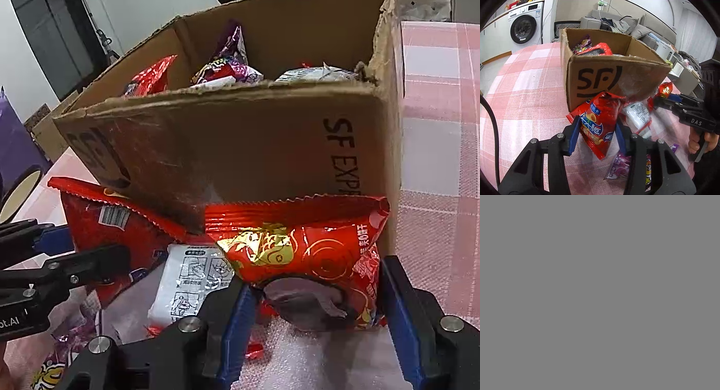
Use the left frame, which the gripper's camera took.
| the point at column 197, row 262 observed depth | 6.6 inches. |
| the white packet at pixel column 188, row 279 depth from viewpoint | 6.4 inches. |
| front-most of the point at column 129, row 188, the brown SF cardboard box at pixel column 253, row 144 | The brown SF cardboard box at pixel column 253, row 144. |
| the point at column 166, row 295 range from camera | 6.4 inches. |
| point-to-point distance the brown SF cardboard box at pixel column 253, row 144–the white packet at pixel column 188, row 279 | 3.4 inches. |
